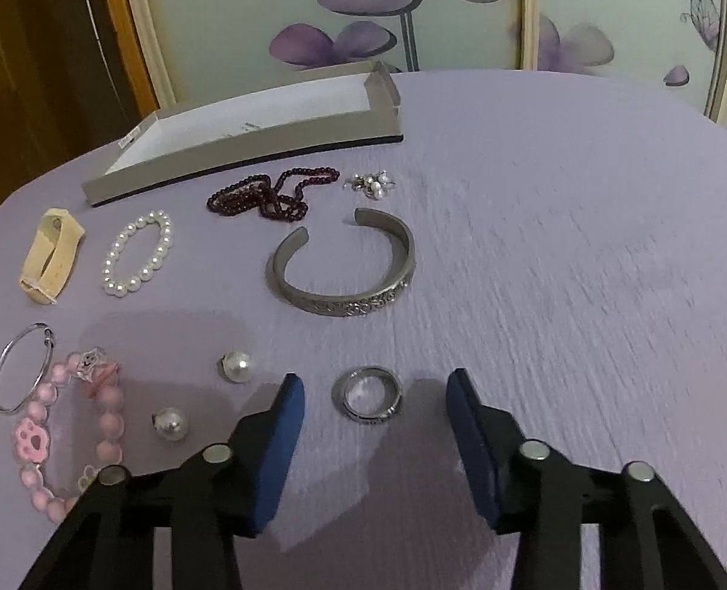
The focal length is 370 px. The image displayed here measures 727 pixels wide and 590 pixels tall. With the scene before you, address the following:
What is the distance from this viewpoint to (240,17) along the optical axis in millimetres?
573

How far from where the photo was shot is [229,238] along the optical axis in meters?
0.206

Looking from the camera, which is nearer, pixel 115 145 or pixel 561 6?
pixel 115 145

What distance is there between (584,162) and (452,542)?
25.5 centimetres

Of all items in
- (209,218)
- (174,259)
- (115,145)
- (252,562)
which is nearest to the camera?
(252,562)

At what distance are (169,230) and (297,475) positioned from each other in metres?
0.176

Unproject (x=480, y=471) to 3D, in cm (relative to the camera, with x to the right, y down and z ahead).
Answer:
(2.7, 4.2, 7.7)

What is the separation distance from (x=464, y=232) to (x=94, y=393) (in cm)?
20.1

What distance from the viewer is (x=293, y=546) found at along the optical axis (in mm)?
96

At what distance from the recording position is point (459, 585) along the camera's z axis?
0.082 metres

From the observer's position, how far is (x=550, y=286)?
15.3 cm

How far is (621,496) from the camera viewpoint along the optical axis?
0.189 ft

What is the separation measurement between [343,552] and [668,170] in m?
0.335

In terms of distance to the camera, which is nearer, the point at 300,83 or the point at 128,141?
the point at 128,141

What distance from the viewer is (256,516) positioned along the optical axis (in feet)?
0.209

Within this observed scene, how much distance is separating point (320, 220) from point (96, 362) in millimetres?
143

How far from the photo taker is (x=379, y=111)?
0.243 metres

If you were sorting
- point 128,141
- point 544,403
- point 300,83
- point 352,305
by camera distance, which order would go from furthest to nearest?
1. point 300,83
2. point 128,141
3. point 352,305
4. point 544,403

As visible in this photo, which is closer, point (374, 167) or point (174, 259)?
point (174, 259)

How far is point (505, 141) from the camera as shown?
0.251 m

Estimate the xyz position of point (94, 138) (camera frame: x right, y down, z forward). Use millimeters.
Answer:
(-1526, -862, 1544)

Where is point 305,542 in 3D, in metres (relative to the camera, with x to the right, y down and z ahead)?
(-0.019, 0.078, 0.097)

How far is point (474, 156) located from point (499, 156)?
0.060 ft
